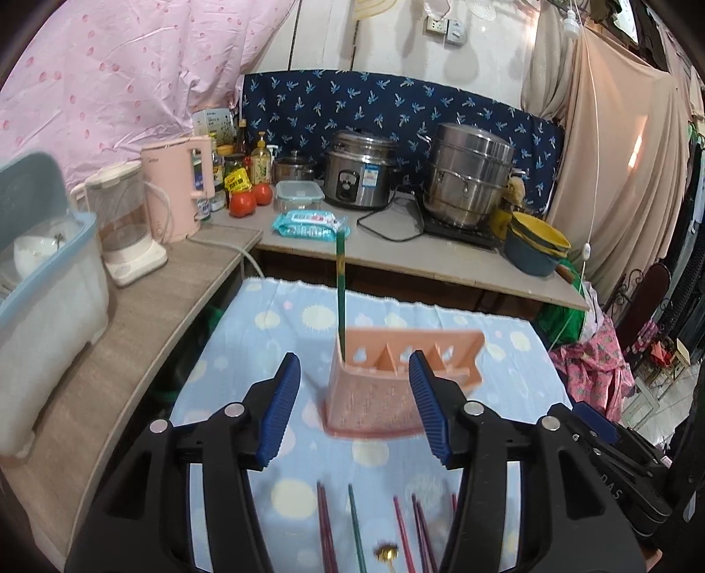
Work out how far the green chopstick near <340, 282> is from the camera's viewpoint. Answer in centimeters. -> It's about 25.5 cm away.
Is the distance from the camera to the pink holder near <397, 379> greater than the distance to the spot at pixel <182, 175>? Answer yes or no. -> No
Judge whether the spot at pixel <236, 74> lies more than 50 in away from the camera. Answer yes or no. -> No
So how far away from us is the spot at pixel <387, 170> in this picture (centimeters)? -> Roughly 85.4 cm from the viewpoint.
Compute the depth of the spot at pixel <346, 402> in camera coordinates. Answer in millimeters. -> 271 mm or so.
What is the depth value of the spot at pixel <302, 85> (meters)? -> Roughly 0.896 m.
